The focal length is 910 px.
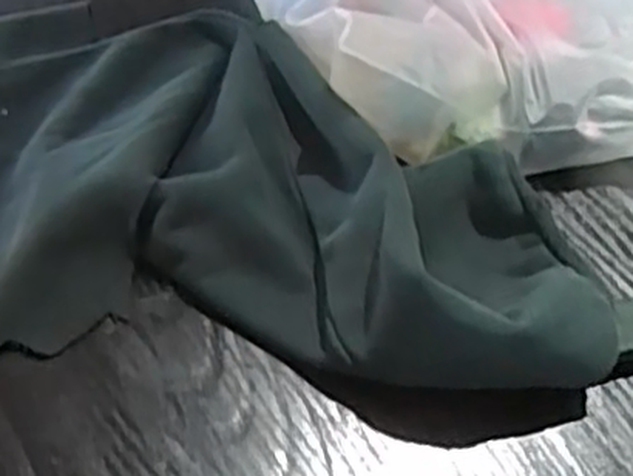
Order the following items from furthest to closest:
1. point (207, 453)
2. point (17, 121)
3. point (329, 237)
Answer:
point (17, 121) → point (329, 237) → point (207, 453)

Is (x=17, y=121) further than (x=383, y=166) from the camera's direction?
Yes

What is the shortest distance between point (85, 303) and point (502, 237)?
161mm

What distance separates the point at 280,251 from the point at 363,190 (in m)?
0.04

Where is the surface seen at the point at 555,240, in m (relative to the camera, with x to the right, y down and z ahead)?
(0.088, 0.001, 0.350)

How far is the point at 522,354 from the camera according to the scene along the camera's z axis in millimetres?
306

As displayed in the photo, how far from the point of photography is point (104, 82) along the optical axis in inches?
15.73

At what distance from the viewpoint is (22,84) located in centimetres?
39.8

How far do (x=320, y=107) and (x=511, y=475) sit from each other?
0.16 meters

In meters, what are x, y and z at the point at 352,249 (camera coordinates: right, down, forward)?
(0.012, 0.004, 0.329)

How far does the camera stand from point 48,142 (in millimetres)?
370

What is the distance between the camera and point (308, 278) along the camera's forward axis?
346 millimetres

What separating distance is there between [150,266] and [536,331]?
14.4cm

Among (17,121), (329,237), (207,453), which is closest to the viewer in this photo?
(207,453)

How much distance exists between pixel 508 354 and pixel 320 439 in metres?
0.07

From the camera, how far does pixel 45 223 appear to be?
0.34 metres

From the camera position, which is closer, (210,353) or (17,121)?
(210,353)

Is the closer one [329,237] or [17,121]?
[329,237]

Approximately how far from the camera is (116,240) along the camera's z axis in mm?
341

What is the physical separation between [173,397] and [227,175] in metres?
0.09

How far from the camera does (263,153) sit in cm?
36.0

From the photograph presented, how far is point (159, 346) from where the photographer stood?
33.5 centimetres

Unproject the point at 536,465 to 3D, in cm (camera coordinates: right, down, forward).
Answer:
(7.5, 7.8, 32.2)
